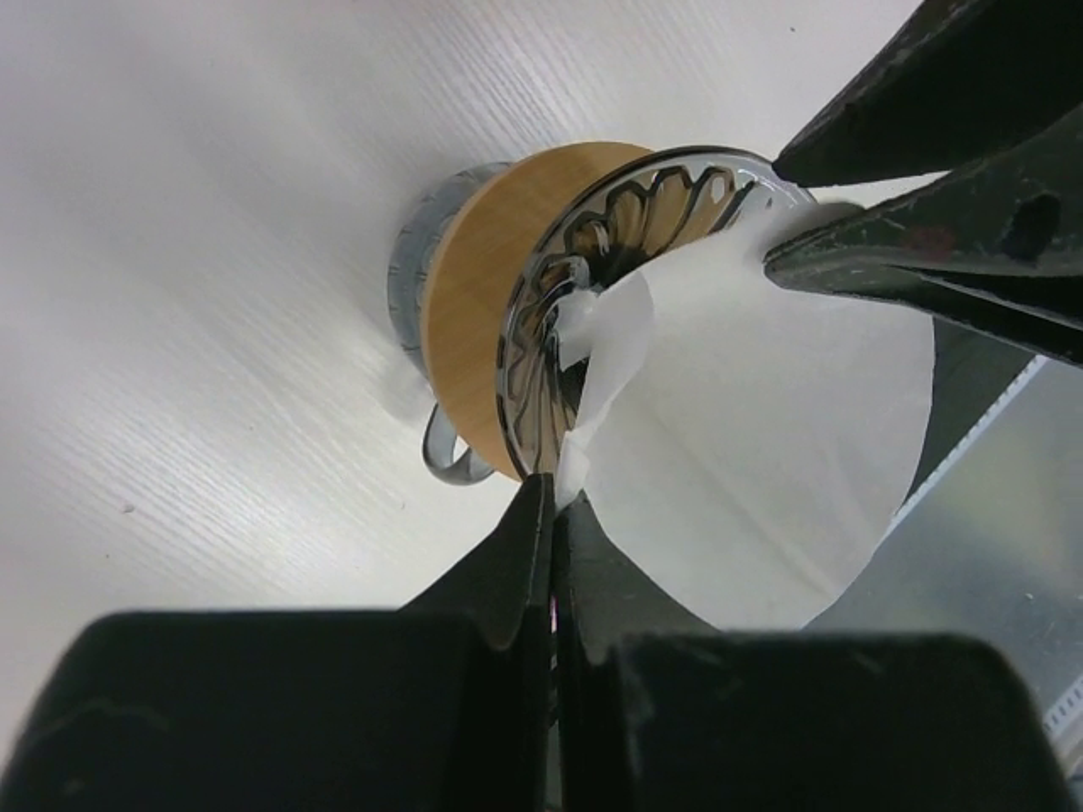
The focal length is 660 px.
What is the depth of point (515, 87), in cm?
29.3
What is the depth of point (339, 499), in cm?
31.8
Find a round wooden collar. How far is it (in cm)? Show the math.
Pixel: (483, 252)
Opposite edges: (453, 422), (565, 146)
Size in the image = √((565 − 453)² + (422 − 146)²) = 298 px
Real size ≈ 9.3 cm
Depth = focal length × real size ÷ size in the image = 660 × 9.3 ÷ 298 = 20.6 cm
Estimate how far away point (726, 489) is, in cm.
18.2
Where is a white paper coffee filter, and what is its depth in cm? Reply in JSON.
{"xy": [742, 449], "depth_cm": 18.0}
